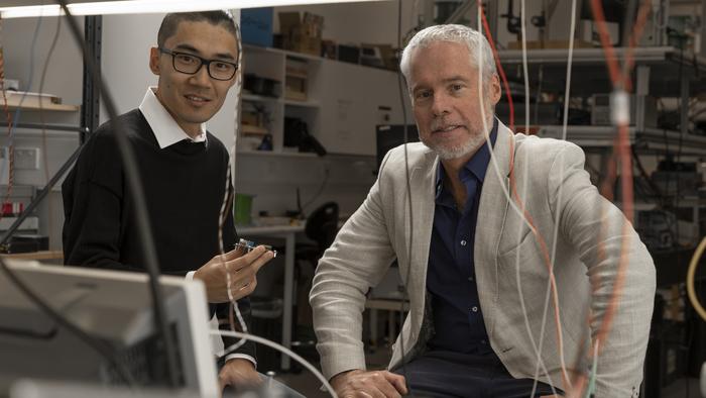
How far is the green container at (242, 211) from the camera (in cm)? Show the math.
Opposite edges: (244, 193), (242, 225)
Real span ≈ 19.1 cm
Span in pixels = √((244 - 242)² + (225 - 193)²) = 32 px
Focal length ≈ 860 px
Depth = focal length · real span / span in pixels = 860 · 19.1 / 32 = 513.3 cm
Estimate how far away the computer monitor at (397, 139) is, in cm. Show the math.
Opposite edges: (378, 125), (379, 168)
Real span ≈ 21.9 cm
Span in pixels = √((379 - 378)² + (168 - 125)²) = 43 px
Depth = focal length · real span / span in pixels = 860 · 21.9 / 43 = 438.0 cm
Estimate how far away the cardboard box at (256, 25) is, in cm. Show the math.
Opposite edges: (257, 8), (257, 46)
Real span ≈ 24.8 cm
Span in pixels = 46 - 8 = 38 px
Depth = focal length · real span / span in pixels = 860 · 24.8 / 38 = 561.3 cm
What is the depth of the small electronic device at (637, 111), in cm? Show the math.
Opposite edges: (590, 108), (657, 111)
Real span ≈ 28.0 cm
Span in pixels = √((657 - 590)² + (111 - 108)²) = 67 px
Depth = focal length · real span / span in pixels = 860 · 28.0 / 67 = 359.4 cm
